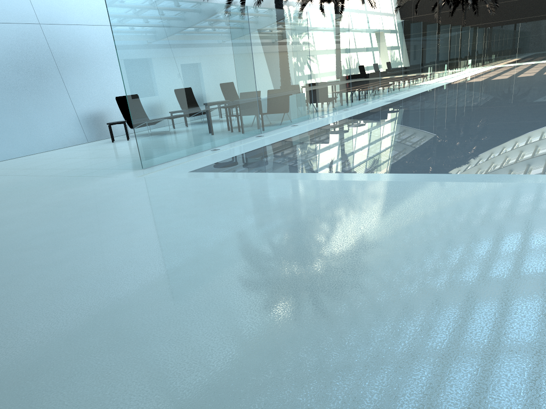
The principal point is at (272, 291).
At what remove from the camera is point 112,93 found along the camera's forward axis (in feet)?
48.2

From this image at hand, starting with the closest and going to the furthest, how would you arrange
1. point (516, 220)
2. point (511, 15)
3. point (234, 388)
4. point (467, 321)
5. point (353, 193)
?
point (234, 388) → point (467, 321) → point (516, 220) → point (353, 193) → point (511, 15)

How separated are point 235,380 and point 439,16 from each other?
103ft

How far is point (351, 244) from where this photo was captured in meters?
3.65

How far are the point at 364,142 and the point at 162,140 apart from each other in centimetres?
367

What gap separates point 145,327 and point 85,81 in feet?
45.3

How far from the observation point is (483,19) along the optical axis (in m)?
35.5

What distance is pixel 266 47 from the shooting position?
10.8m

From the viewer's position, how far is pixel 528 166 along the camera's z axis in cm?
550

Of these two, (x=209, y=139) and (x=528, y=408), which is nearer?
(x=528, y=408)

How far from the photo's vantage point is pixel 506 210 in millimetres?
3996

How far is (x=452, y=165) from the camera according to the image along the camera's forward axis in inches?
236

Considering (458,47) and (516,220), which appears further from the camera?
(458,47)

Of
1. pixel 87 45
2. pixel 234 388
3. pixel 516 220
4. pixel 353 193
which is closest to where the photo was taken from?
pixel 234 388

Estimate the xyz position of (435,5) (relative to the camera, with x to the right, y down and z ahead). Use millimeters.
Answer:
(11982, -21052, 34196)

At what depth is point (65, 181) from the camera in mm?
7842

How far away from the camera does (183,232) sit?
4412 mm

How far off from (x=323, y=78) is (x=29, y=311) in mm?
12477

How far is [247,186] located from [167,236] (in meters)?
1.96

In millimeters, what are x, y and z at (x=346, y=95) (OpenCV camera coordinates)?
(2374, -6303, 14943)

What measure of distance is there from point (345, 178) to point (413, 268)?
3096 millimetres

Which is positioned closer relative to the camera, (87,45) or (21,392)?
(21,392)

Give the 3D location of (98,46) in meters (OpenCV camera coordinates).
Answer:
(-5.39, -7.58, 14.40)
